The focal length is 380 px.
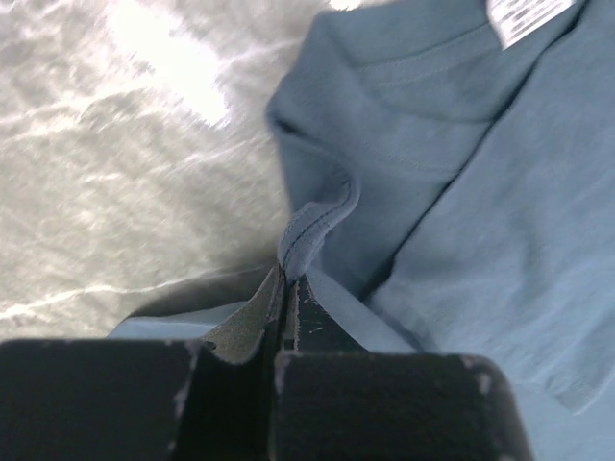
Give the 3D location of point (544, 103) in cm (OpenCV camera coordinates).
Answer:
(10.8, -5.9, 16.9)

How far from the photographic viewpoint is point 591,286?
0.723 feet

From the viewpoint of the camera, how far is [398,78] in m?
0.164

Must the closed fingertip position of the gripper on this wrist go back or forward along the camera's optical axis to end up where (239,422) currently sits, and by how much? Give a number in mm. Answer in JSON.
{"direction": "back", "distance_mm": 92}

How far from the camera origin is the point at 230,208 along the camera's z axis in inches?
7.65

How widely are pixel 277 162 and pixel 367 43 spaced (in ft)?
0.215

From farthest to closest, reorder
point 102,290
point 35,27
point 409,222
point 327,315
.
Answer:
point 102,290, point 409,222, point 35,27, point 327,315

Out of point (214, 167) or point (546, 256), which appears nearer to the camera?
point (214, 167)

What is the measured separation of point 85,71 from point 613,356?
1.123 ft

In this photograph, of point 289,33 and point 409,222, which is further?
point 409,222

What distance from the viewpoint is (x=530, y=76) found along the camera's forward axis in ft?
0.536

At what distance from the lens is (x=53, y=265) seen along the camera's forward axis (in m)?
0.209

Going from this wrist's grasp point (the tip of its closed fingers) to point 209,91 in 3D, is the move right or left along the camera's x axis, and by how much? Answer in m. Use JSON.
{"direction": "left", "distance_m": 0.036}

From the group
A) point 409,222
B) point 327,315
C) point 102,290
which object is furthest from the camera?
point 102,290

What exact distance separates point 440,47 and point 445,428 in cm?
16.5

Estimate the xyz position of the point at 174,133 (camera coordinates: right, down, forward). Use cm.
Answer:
(-6.1, -4.6, 17.3)

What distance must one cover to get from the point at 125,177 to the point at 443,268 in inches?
6.77

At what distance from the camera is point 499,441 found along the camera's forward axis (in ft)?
0.095

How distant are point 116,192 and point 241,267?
7.5 cm

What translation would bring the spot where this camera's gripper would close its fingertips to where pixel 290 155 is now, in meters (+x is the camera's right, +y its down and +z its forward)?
(-0.001, -0.054, 0.027)

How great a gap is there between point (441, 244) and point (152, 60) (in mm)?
164

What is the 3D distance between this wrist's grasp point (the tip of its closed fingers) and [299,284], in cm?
2.6

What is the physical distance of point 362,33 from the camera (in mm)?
154

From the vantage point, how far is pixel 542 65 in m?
0.162

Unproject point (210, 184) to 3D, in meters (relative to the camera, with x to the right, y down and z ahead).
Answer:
(-0.047, -0.024, 0.187)

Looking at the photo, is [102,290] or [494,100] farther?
[102,290]

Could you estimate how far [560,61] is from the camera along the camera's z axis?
0.162 metres
